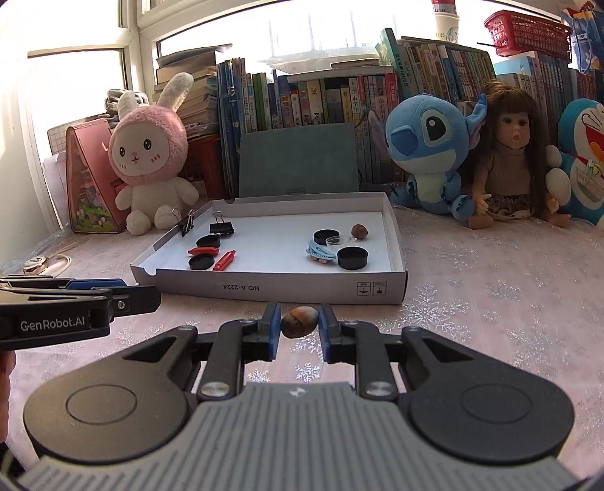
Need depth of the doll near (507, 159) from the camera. 342 mm
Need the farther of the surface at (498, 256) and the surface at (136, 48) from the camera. the surface at (136, 48)
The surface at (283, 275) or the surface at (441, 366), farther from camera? the surface at (283, 275)
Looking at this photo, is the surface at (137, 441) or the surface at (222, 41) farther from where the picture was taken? the surface at (222, 41)
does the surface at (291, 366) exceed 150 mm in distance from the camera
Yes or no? yes
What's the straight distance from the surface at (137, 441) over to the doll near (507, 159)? 500 mm
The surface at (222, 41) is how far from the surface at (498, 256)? 890 mm
